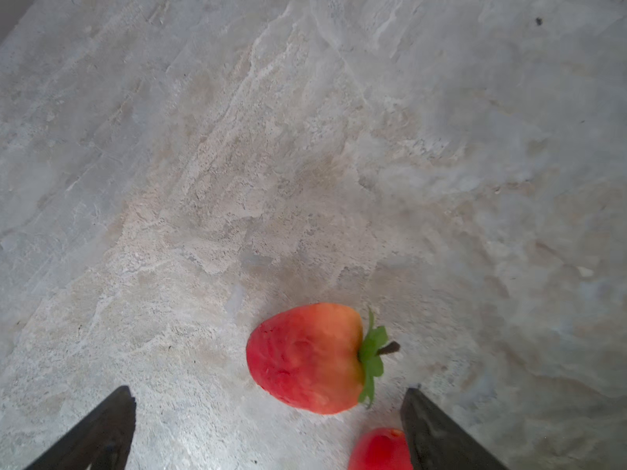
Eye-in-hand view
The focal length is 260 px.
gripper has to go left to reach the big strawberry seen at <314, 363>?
nope
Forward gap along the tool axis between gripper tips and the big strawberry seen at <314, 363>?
around 0.03 metres
